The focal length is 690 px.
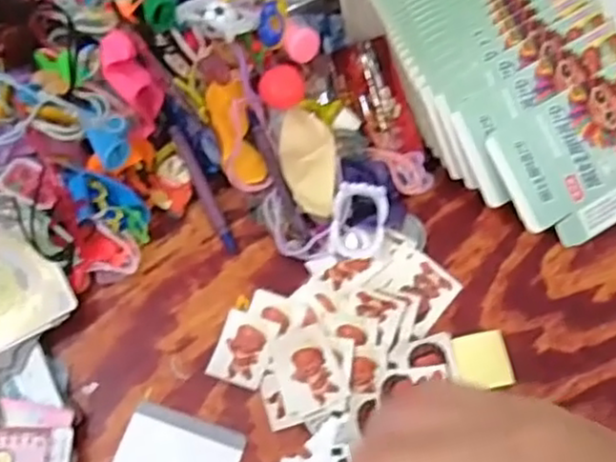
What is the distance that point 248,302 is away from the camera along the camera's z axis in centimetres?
40.0

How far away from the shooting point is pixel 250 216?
1.387 ft

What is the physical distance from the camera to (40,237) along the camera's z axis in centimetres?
39.2

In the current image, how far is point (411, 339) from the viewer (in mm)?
388

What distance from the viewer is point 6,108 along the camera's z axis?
1.345 ft

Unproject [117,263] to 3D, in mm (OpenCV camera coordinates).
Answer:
(-110, 19, 401)

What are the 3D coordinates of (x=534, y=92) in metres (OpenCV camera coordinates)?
(0.131, -0.080, 0.399)

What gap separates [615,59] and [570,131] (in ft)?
0.171

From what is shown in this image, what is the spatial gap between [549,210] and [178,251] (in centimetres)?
21.8

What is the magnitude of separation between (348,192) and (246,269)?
7.6 cm

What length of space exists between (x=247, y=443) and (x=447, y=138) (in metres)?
0.201

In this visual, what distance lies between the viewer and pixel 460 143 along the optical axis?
39.2 cm

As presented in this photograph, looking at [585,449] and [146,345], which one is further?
[146,345]

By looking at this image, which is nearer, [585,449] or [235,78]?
[585,449]

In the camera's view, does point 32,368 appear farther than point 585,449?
Yes

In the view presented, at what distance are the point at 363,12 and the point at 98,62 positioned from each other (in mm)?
156

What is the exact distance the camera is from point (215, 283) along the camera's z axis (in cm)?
40.8

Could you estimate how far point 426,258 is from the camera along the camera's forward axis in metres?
0.399

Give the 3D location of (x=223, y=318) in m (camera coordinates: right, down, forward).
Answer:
(-0.049, 0.051, 0.401)

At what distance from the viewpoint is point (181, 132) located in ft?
1.365
